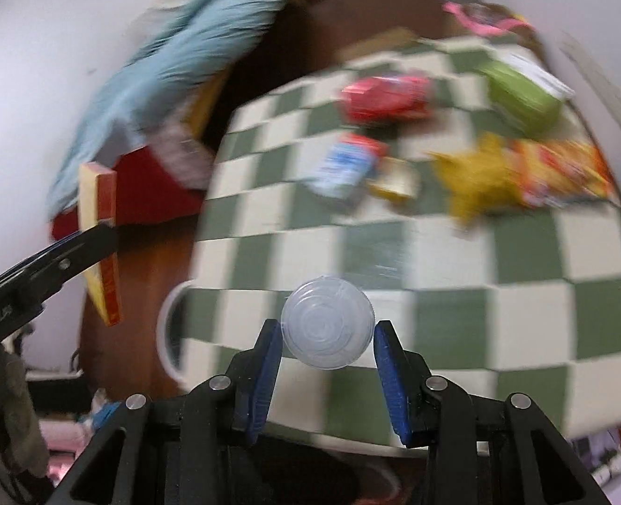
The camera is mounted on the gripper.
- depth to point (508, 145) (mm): 248
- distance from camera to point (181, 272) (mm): 1128
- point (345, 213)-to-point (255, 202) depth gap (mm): 81
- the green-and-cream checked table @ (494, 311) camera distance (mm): 210
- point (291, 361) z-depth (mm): 289
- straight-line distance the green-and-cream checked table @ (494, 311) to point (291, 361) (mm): 205
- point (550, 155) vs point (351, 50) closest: point (550, 155)
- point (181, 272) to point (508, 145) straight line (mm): 1178
